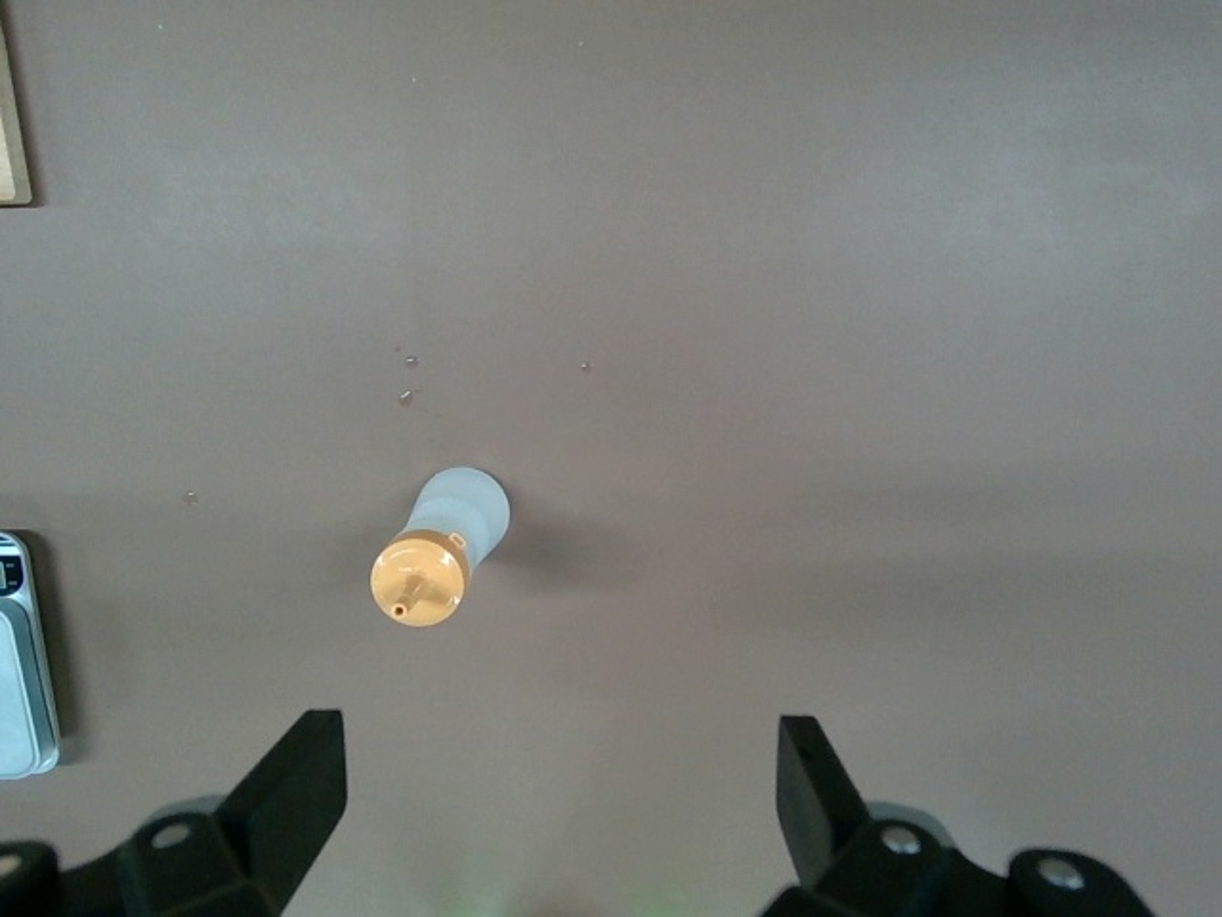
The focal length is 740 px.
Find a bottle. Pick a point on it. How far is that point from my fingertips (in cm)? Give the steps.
Where the fingertips would meet: at (567, 731), depth ~ 16.4 cm
Bottle: at (455, 526), depth ~ 45.3 cm
Forward = object depth - fingertip depth = 45.3 - 16.4 = 28.9 cm
Right of the fingertips ~ -8.7 cm
Down from the fingertips ~ -2.0 cm
Distance = sqrt(forward**2 + right**2 + down**2) = sqrt(28.9**2 + (-8.7)**2 + (-2.0)**2) = 30.2 cm
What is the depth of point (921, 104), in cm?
52.0
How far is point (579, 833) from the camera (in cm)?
63.4
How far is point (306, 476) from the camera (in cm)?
57.1
